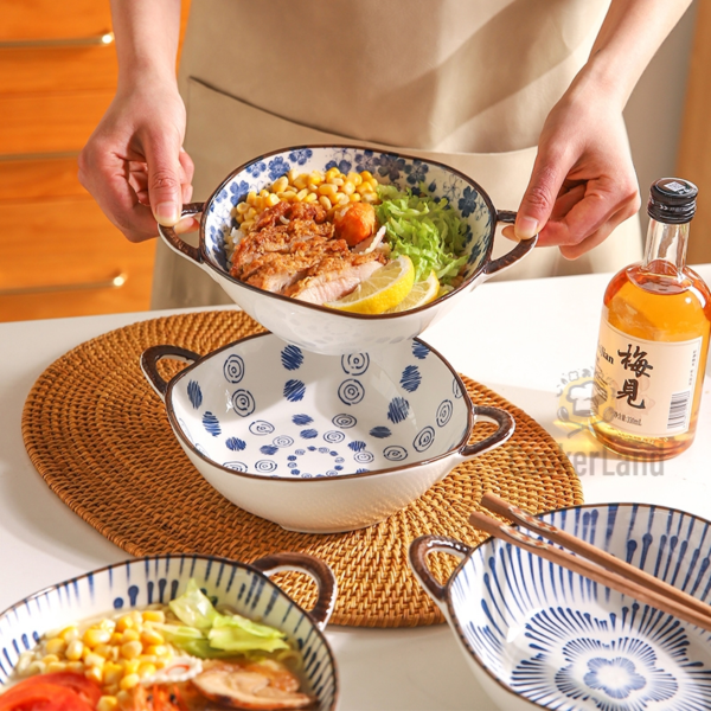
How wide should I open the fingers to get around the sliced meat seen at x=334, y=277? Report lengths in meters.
0.028 meters
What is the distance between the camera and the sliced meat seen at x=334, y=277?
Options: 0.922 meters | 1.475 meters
0.922 meters
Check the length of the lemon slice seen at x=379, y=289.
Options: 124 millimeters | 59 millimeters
59 millimeters
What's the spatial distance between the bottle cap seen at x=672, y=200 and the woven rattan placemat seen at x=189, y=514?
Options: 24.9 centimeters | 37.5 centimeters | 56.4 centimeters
37.5 centimeters
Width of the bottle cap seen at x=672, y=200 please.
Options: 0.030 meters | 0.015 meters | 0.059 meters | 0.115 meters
0.030 meters
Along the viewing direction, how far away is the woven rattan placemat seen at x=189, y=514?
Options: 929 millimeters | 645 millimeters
929 millimeters
